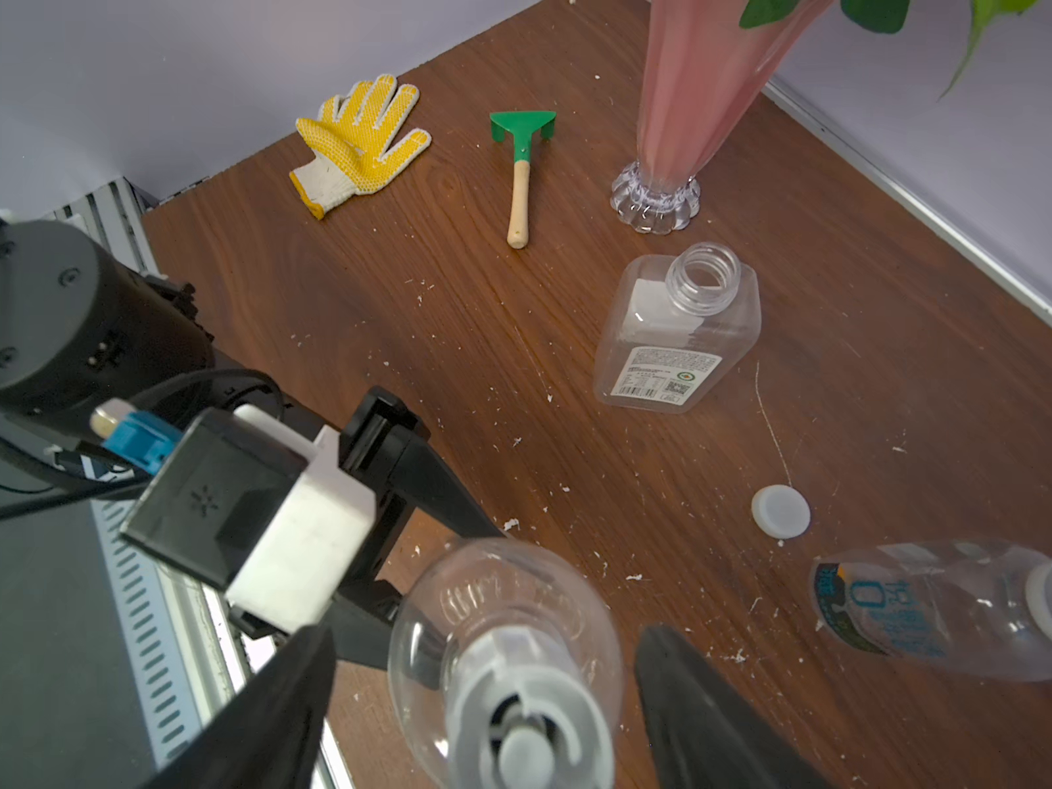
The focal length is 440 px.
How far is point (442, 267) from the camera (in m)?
0.478
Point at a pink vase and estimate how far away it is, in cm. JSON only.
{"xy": [713, 61], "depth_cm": 31.5}
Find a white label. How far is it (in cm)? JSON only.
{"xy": [665, 373], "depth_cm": 34.2}
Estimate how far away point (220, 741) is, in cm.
6.1
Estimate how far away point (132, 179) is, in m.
0.557
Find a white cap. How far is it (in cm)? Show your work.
Position in the image: (779, 505)
Edges: (756, 523), (805, 499)
Size in pixels = sqrt((805 - 756)**2 + (523 - 499)**2) = 55 px
Actual size ~ 4.7 cm
Depth = focal length * actual size / size in pixels = 440 * 4.7 / 55 = 37.6 cm
